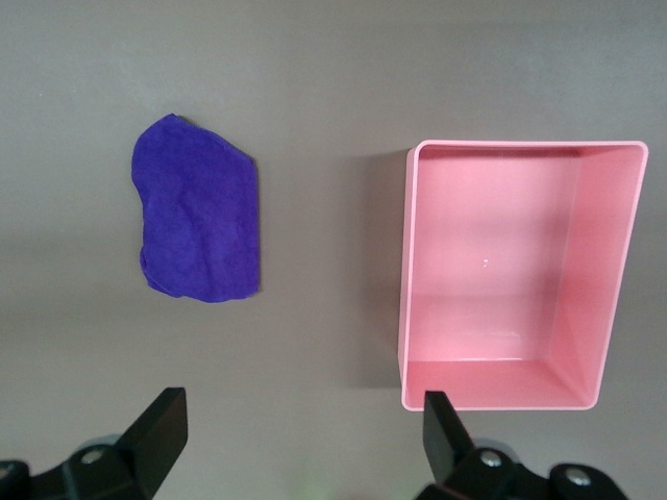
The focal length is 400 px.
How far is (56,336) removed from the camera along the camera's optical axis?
0.576 meters

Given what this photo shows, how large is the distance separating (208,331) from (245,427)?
0.168 m

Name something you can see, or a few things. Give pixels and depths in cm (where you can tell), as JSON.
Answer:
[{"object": "cloth", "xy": [199, 222], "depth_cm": 52.4}, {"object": "pink bin", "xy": [412, 303]}]

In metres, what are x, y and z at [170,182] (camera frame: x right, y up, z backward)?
(-0.210, 0.087, -0.510)

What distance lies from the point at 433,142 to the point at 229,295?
32.7 cm

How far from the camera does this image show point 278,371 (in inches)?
23.30

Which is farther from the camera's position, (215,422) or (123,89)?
(215,422)

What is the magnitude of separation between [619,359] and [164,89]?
0.727m

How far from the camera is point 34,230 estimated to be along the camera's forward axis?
1.755ft

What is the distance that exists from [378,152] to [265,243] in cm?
19.0

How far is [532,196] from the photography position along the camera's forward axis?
521mm

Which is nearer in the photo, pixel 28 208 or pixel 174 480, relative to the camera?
pixel 28 208

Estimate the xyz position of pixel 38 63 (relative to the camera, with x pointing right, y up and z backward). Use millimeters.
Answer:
(-358, 226, -480)

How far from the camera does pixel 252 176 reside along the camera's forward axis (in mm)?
512

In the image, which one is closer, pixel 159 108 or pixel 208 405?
pixel 159 108

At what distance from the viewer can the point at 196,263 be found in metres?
0.533

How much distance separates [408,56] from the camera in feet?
1.570

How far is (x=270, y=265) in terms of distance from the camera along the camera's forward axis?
0.549 metres
